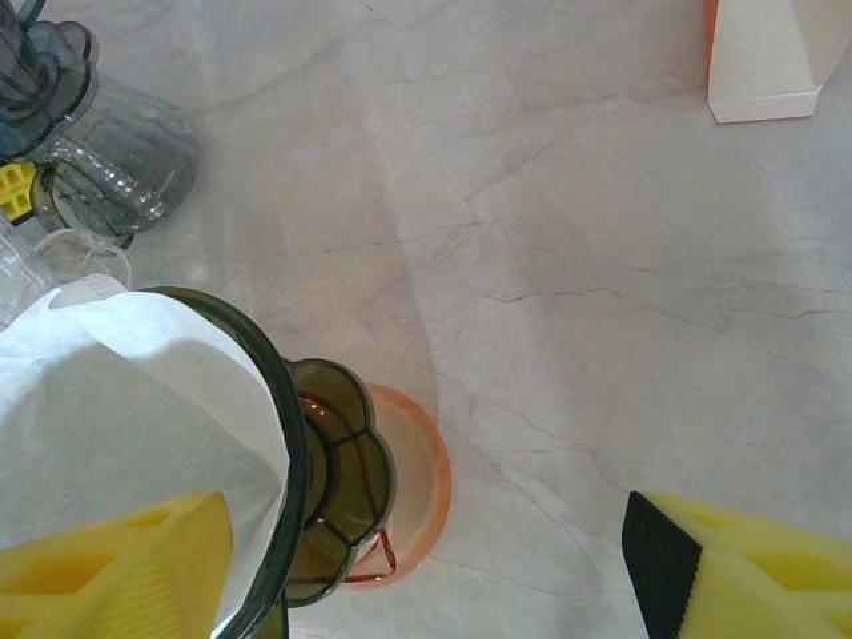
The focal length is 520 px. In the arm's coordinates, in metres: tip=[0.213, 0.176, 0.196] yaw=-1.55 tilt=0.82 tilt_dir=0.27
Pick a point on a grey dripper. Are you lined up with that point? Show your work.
Grey dripper: at (112, 159)
Spot straight below the gripper: (522, 505)
Error right in the image ≈ -0.232 m
Error up in the image ≈ 0.207 m
Image right, in the arm's axes = (cos(yaw), sin(yaw)) = (cos(-1.55), sin(-1.55)) = (0.021, -1.000)
Image up, in the arm's axes = (-sin(yaw), cos(yaw)) = (1.000, 0.021)
Move = error right × image right + error up × image up = -0.232 × (0.021, -1.000) + 0.207 × (1.000, 0.021) = (0.202, 0.236) m
New position = tip + move = (0.213, 0.176) + (0.202, 0.236) = (0.415, 0.412) m
Length of the move = √(0.202² + 0.236²) = 0.311 m
Lined up (within 0.02 m)? 0.311 ≥ 0.02, so no
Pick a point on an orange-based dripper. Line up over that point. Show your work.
Orange-based dripper: at (325, 466)
Spot straight below the gripper: (522, 505)
Error right in the image ≈ -0.065 m
Error up in the image ≈ 0.015 m
Image right, in the arm's axes = (cos(yaw), sin(yaw)) = (cos(-1.55), sin(-1.55)) = (0.021, -1.000)
Image up, in the arm's axes = (-sin(yaw), cos(yaw)) = (1.000, 0.021)
Move = error right × image right + error up × image up = -0.065 × (0.021, -1.000) + 0.015 × (1.000, 0.021) = (0.014, 0.065) m
New position = tip + move = (0.213, 0.176) + (0.014, 0.065) = (0.227, 0.241) m
Length of the move = √(0.014² + 0.065²) = 0.066 m
Lined up to begin with (within 0.02 m)? 0.066 ≥ 0.02, so no
